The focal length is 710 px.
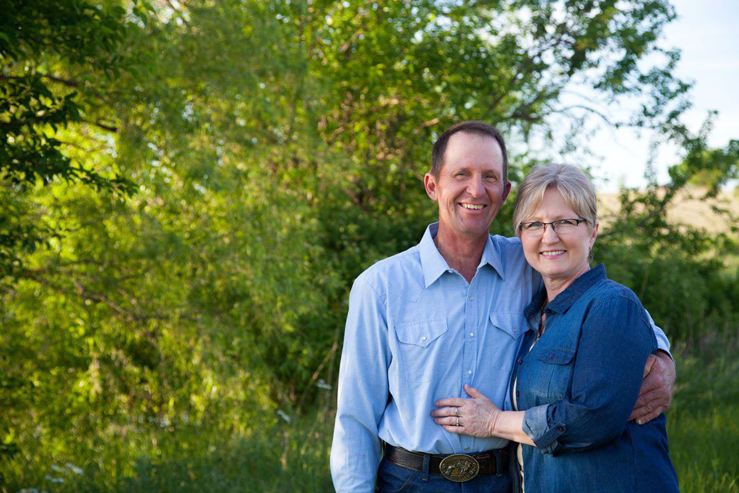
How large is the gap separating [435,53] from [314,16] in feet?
6.29

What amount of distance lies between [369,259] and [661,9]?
6.30m

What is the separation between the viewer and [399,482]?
262 centimetres

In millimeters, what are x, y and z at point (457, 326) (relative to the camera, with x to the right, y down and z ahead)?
(334, 304, 2703)

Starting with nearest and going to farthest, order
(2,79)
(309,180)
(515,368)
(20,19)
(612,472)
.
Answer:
(612,472), (515,368), (20,19), (2,79), (309,180)

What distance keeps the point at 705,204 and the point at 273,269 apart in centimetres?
950

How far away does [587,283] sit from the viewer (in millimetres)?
2502

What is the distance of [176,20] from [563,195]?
5.83 m

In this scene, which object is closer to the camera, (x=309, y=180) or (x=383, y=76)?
(x=309, y=180)

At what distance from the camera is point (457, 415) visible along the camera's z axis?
8.37ft

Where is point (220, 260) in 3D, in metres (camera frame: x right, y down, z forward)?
(-1.49, 0.14, 7.13)

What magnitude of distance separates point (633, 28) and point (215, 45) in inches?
280

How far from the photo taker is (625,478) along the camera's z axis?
88.7 inches

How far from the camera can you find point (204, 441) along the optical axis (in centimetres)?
627

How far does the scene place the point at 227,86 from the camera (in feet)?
23.8

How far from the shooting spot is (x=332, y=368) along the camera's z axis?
29.6 ft

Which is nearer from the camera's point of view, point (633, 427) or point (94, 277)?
point (633, 427)

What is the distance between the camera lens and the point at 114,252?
23.6 ft

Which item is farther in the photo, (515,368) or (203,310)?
(203,310)

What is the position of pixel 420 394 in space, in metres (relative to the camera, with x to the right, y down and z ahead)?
(0.19, 0.55, 2.64)

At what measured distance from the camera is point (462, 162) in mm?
2787

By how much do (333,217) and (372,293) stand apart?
763 cm

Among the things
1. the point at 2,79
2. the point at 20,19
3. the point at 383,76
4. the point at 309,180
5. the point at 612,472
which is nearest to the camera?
the point at 612,472
